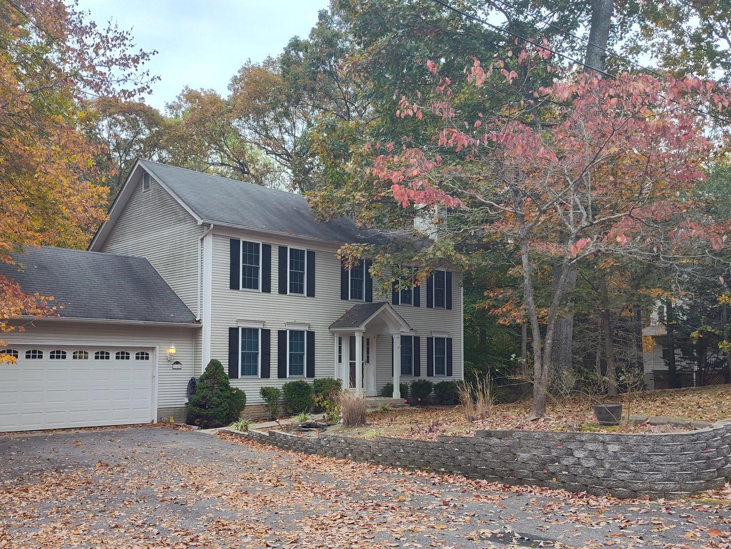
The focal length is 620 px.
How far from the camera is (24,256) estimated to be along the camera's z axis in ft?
52.0

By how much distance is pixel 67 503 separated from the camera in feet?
25.6

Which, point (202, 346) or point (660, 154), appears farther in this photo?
point (202, 346)

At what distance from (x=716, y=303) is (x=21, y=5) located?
743 inches

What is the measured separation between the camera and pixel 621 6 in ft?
63.7

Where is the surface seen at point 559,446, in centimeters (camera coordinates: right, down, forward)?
(268, 240, 877)

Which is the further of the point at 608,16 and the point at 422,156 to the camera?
the point at 608,16

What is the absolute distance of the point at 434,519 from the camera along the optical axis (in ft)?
23.5

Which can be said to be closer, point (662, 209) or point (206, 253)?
point (662, 209)

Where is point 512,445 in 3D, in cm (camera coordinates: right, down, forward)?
(215, 254, 925)

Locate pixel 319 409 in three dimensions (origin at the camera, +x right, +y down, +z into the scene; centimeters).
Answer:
(-138, 400, 1811)

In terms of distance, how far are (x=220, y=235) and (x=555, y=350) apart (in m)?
10.1

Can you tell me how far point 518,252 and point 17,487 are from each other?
45.2 feet

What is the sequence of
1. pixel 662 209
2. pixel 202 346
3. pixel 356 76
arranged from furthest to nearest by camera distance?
pixel 356 76, pixel 202 346, pixel 662 209

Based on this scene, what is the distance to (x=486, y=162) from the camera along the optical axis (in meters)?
13.6

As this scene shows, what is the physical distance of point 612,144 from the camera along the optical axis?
11.7 metres

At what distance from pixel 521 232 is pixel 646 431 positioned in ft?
13.7

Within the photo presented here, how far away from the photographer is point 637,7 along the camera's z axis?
19581 millimetres

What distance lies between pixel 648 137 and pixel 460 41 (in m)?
7.69

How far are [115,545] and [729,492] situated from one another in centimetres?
731

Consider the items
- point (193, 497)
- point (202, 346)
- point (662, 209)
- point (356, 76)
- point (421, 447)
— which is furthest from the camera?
point (356, 76)

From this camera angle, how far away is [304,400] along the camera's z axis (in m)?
17.6

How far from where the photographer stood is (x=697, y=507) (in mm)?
7423
